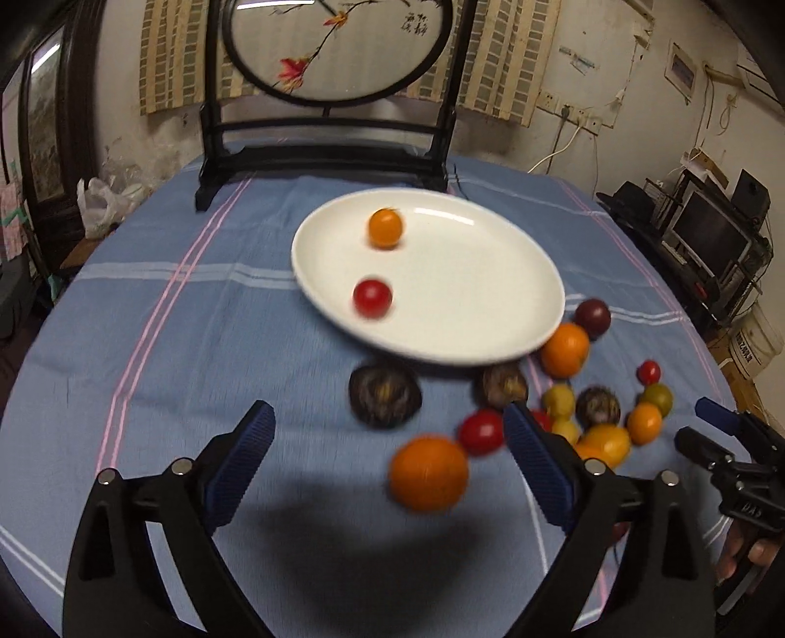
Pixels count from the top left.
Query: Which is the closer of the two, the small orange fruit located at (429, 470) or the cherry tomato located at (372, 295)?
Result: small orange fruit
Query: For my lab report, what is the width of the cherry tomato located at (372, 295) (cm)? Digits only.
Result: 2.9
